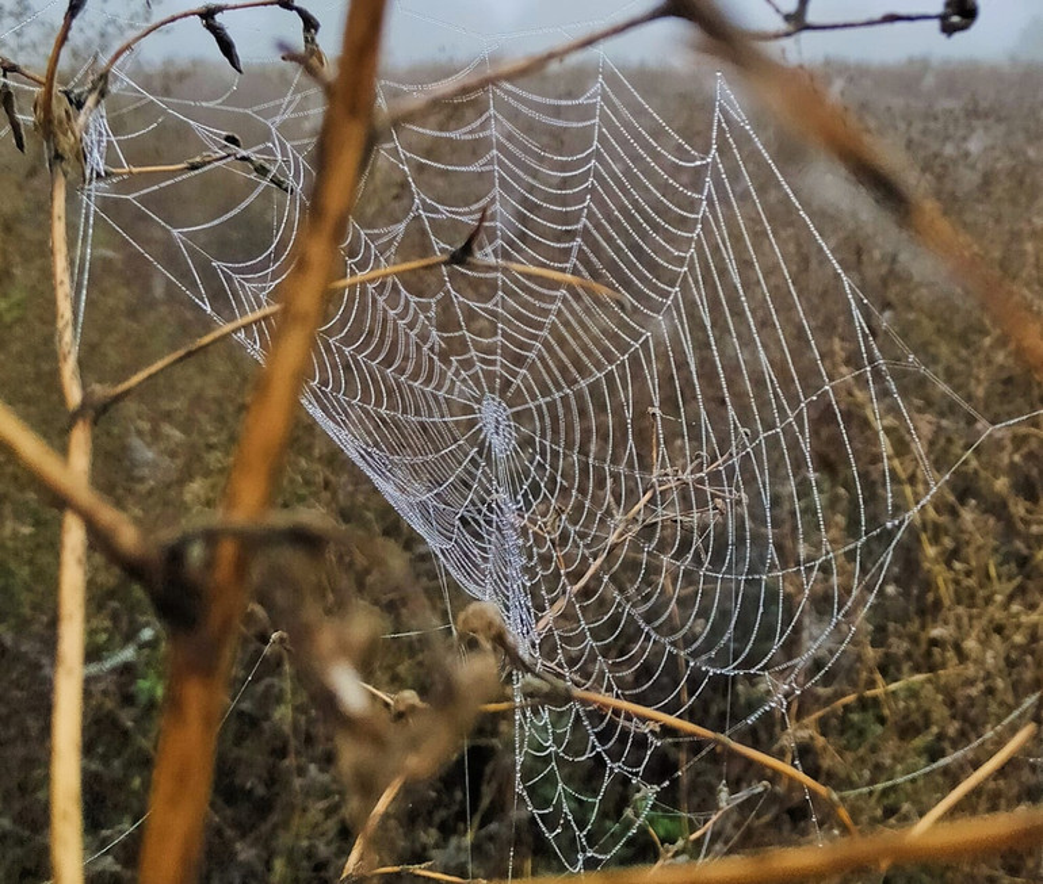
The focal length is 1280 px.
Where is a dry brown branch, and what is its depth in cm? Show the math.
Position in the image: (68, 528)
Opposite edges: (68, 7), (75, 880)
Span in pixels = sqrt((75 - 68)**2 + (880 - 7)**2) = 873 px
True span ~ 22.5 cm
Depth = focal length * true span / span in pixels = 1280 * 22.5 / 873 = 33.0 cm
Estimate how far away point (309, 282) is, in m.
0.23
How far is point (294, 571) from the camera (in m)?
0.23
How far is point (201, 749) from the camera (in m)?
0.23
